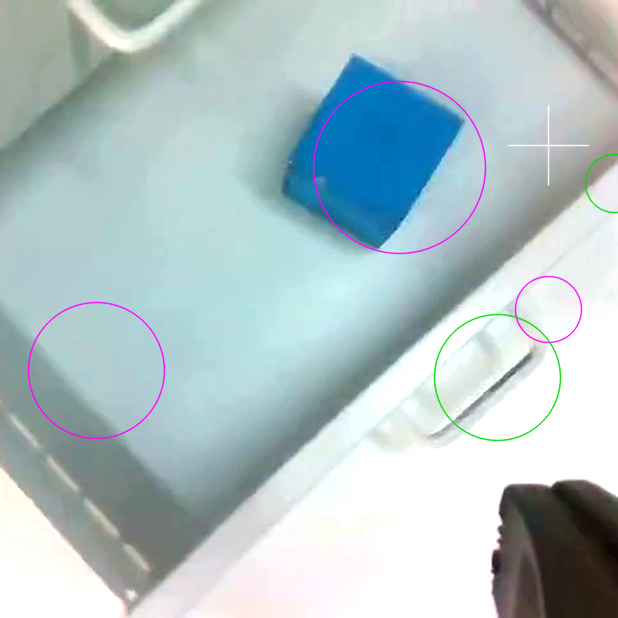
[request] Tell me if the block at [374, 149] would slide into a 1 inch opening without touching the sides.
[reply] No.
